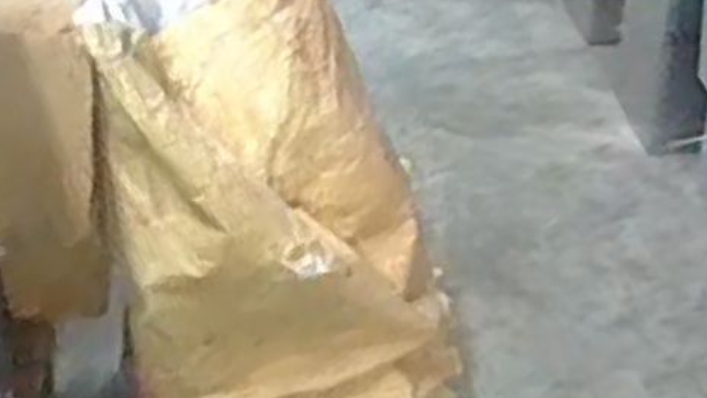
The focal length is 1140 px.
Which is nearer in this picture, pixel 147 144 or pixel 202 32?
pixel 147 144

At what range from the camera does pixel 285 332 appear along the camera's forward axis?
1.256 meters

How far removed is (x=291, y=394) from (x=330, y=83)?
35.6cm

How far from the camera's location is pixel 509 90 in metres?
2.316

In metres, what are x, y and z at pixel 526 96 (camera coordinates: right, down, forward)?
(0.348, -0.208, 2.307)

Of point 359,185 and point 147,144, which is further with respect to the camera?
point 359,185

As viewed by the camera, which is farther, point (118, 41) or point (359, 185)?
point (359, 185)

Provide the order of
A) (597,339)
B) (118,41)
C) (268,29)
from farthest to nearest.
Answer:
(597,339) > (268,29) > (118,41)

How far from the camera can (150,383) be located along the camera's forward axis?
130.1 centimetres

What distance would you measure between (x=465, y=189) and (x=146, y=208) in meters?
0.937

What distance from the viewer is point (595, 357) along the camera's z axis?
157.4 cm

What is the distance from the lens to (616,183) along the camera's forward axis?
6.430ft

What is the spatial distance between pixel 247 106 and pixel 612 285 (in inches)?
29.02

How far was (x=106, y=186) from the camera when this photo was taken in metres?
1.159

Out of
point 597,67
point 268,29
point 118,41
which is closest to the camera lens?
point 118,41

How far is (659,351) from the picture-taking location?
1634mm

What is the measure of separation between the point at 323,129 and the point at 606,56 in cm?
121.1

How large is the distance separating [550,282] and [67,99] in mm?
937

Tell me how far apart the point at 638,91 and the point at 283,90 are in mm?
1127

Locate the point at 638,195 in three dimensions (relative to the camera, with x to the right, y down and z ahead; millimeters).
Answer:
(483, -5, 1935)

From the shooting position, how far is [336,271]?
4.003 feet

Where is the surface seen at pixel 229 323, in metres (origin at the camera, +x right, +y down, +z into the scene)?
(-0.135, 0.134, 1.226)

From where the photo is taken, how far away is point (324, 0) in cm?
120.1
